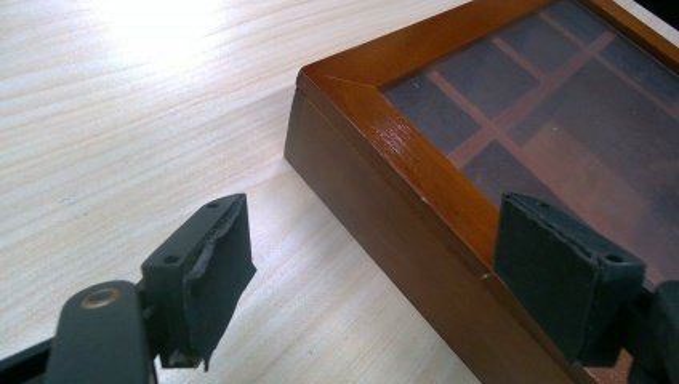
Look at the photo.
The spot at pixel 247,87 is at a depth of 8.2 inches.
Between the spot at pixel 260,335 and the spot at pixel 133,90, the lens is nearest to the spot at pixel 260,335.
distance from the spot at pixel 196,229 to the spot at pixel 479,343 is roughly 4.6 inches
